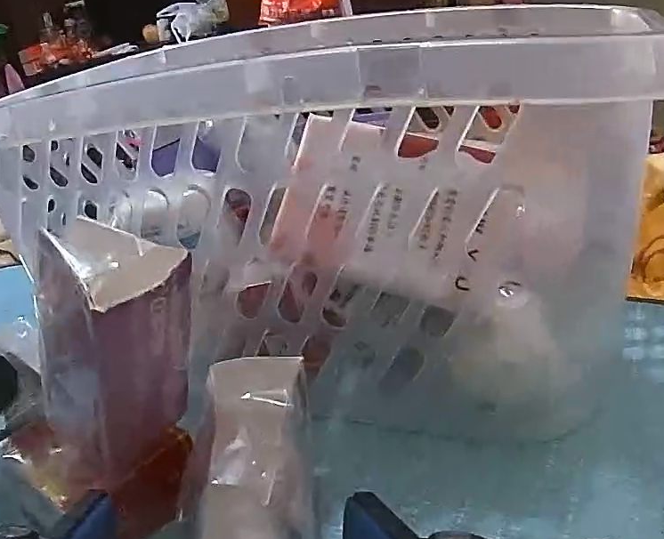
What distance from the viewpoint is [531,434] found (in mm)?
210

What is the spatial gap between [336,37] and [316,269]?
7.41 inches

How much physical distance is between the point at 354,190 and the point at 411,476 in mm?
92

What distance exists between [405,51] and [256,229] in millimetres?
79

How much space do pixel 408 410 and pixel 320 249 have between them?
0.065m

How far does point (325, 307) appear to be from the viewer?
21.1 cm

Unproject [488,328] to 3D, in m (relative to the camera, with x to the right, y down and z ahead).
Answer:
(0.046, 0.016, 0.190)

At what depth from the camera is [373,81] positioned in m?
0.156

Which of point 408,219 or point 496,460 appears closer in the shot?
point 408,219

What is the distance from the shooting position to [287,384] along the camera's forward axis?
159 millimetres

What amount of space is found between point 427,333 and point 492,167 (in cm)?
5.8

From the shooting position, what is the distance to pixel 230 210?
0.672ft

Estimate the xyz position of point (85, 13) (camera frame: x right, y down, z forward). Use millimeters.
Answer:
(-1168, -1304, 2978)

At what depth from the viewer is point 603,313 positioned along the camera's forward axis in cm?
18.8

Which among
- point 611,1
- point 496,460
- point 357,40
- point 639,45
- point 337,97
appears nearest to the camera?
point 639,45

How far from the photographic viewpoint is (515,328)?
0.188 meters

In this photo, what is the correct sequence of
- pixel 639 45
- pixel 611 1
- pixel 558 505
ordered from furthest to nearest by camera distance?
1. pixel 611 1
2. pixel 558 505
3. pixel 639 45

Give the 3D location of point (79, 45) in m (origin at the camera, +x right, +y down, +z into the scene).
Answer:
(-1.160, -1.099, 2.894)

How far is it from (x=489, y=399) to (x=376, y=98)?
0.102 m

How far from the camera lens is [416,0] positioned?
2.254 metres

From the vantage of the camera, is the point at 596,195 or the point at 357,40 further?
the point at 357,40

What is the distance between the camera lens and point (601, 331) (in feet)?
0.629

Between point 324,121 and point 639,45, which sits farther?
point 324,121
